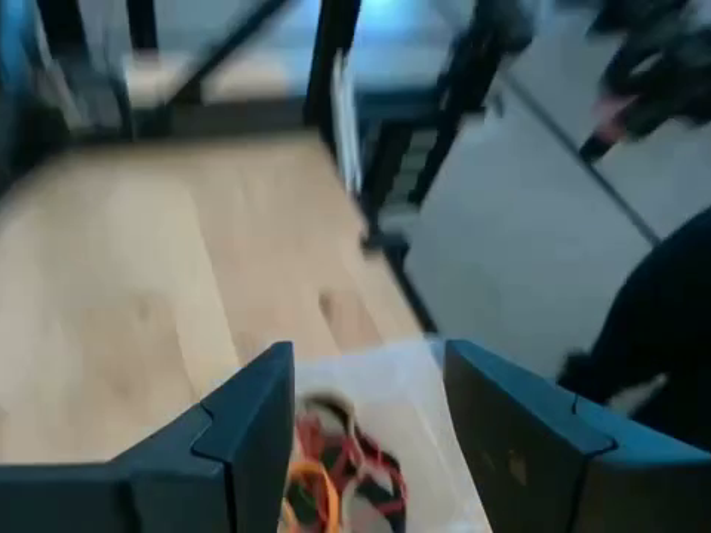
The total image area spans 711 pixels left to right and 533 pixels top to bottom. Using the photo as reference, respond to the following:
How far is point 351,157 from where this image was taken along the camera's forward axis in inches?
23.56

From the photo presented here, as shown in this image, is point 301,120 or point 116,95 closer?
point 116,95

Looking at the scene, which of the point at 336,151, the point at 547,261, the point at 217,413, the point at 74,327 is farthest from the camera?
the point at 547,261

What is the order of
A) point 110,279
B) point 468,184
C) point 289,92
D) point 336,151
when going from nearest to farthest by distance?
point 110,279, point 336,151, point 289,92, point 468,184

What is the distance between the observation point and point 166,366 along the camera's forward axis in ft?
1.35

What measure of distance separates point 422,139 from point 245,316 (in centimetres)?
43.7

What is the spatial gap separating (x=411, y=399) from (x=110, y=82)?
1.157 feet

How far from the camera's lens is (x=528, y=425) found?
0.235 ft

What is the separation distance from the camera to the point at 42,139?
0.865ft

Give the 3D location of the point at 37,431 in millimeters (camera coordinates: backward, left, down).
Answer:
(-356, 250, 130)

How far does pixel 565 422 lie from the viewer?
68 millimetres

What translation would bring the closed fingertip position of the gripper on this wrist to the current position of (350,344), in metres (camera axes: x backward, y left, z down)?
(-0.361, 0.008, 0.056)

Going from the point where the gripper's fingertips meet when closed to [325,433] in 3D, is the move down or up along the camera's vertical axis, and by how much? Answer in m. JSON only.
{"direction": "down", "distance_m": 0.111}

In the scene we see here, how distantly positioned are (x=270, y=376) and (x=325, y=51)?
553 millimetres

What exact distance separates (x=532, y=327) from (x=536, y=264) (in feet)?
0.95

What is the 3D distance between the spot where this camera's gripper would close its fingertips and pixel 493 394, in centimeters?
3.4

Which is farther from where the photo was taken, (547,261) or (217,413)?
(547,261)

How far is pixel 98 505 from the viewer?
1.33 inches

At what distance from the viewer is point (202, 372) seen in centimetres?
41.8

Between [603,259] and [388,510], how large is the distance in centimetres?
177.6

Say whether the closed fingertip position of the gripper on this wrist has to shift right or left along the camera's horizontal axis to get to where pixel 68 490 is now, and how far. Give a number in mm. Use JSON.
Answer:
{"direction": "left", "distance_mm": 23}

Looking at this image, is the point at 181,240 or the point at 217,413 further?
the point at 181,240

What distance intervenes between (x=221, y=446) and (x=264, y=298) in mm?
426

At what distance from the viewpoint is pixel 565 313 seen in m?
1.65

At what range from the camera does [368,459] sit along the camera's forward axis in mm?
371

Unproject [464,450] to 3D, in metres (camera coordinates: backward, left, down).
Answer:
(-0.096, -0.021, 0.037)

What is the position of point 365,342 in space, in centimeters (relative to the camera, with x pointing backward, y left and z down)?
(-47.5, -0.9, 7.5)
